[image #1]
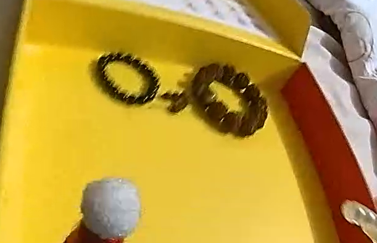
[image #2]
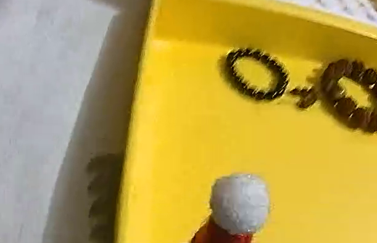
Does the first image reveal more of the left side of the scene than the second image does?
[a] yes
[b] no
b

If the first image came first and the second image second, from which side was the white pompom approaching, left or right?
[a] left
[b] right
a

